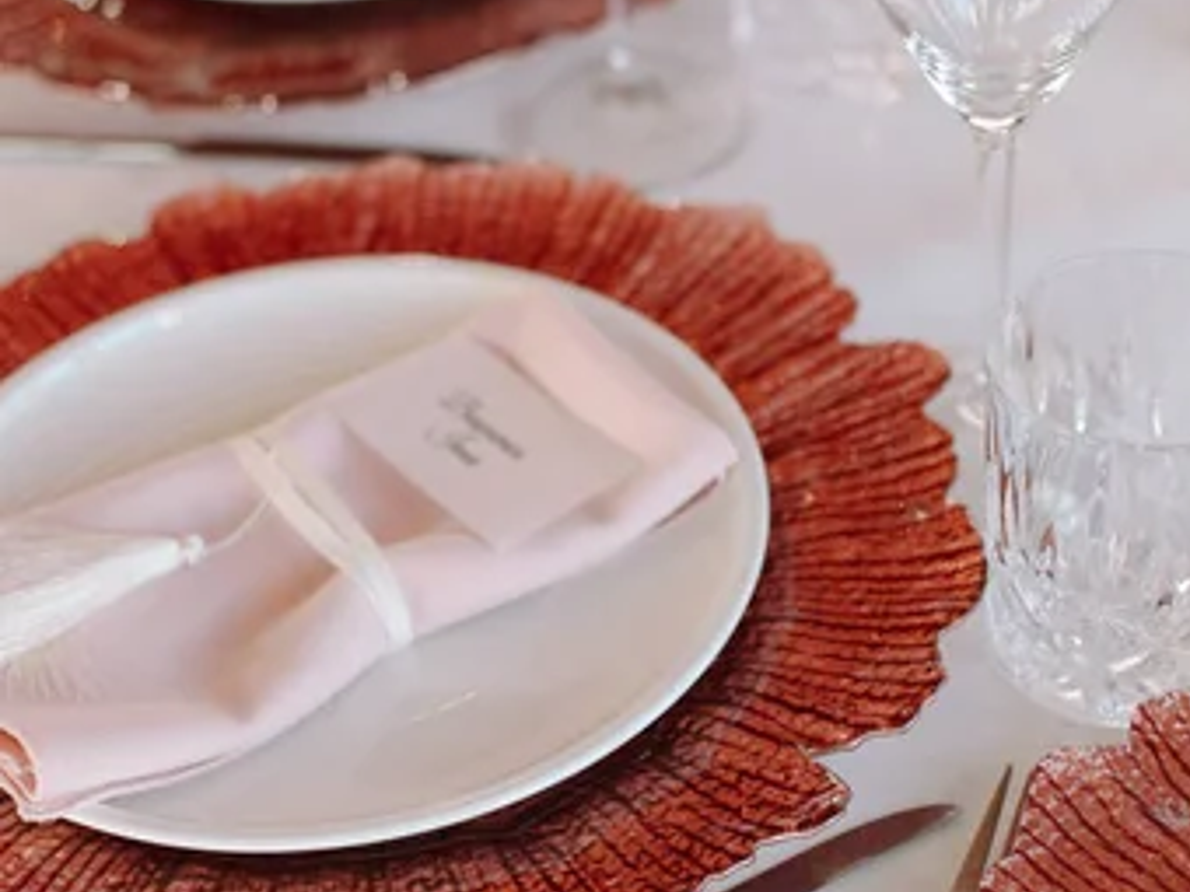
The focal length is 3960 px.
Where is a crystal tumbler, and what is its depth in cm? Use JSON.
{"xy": [1135, 477], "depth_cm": 100.1}
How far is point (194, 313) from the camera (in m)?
1.149
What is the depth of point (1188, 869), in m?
0.949
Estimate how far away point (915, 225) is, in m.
1.226
